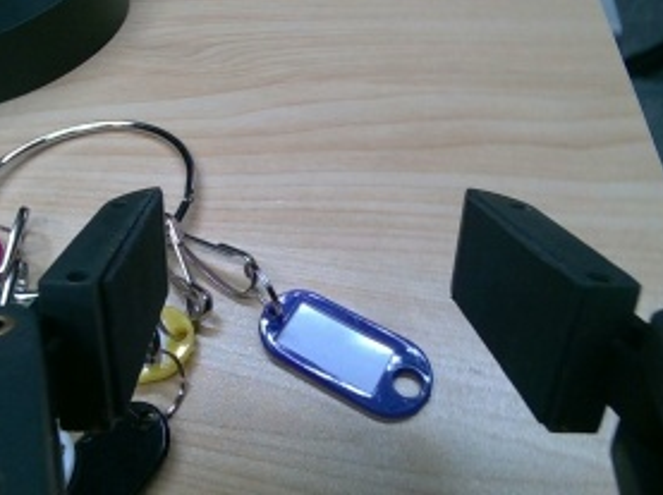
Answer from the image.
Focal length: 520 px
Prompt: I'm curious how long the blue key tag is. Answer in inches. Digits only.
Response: 1.8

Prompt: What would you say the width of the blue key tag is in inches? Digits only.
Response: 0.8

